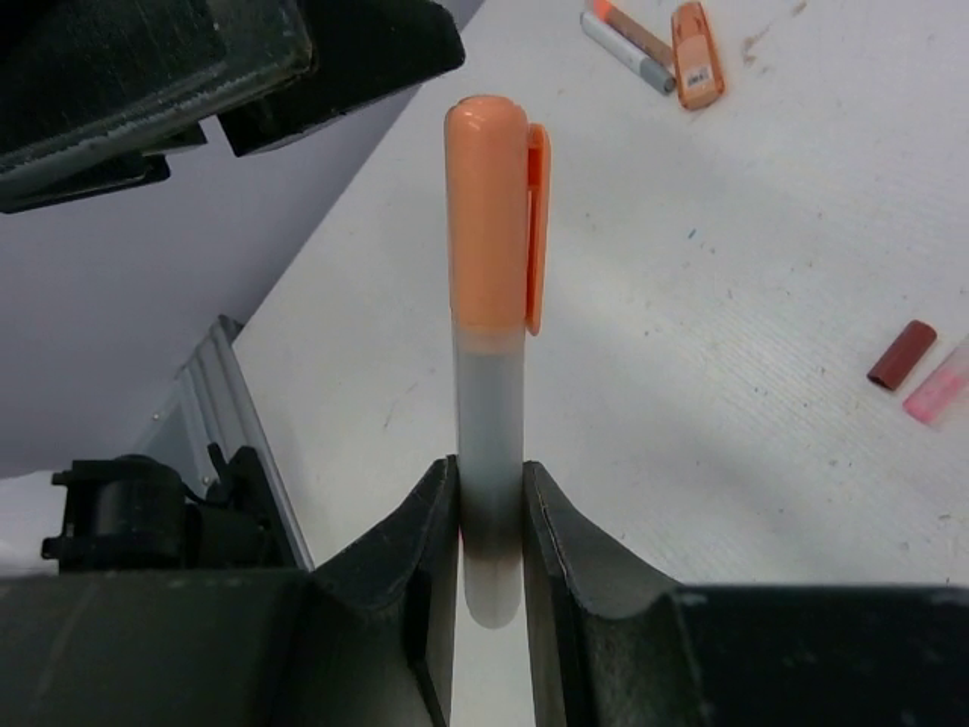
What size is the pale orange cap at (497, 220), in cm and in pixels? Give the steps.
True size ≈ 4.0 cm
Opposite edges: (497, 97), (497, 330)
Size in the image = 330 - 97 = 233 px
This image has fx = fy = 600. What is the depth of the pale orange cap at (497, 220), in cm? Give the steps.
Distance = focal length · true size / size in the image = 600 · 4.0 / 233 = 10.3 cm
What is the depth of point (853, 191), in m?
0.29
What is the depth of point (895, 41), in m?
0.31
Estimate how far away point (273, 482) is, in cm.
50.3
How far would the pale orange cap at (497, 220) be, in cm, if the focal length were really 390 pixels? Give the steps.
Distance = focal length · true size / size in the image = 390 · 4.0 / 233 = 6.7 cm
